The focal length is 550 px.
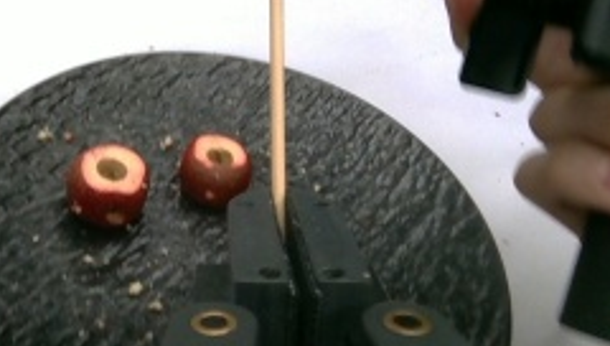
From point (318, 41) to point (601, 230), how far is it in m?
0.243

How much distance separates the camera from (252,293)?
0.076 m

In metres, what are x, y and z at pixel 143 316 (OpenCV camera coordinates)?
(-0.053, 0.047, 0.173)

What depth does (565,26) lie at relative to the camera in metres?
0.170

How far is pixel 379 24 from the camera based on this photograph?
0.406 m

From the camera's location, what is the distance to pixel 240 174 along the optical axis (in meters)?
0.217

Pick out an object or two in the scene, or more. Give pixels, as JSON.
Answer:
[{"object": "skewer", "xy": [275, 39]}]

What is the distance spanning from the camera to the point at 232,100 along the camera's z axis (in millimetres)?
266

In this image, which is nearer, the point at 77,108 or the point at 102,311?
the point at 102,311

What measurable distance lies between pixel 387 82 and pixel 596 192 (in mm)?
210

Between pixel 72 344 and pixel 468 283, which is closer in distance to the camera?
pixel 72 344

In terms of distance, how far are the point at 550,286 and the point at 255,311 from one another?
0.707 ft

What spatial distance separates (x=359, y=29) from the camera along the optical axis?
1.287 feet

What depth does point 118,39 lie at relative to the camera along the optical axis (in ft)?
1.000

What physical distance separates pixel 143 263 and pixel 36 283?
0.038 metres

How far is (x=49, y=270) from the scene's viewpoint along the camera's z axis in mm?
172

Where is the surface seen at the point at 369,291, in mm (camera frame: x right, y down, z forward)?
(9, 16, 77)
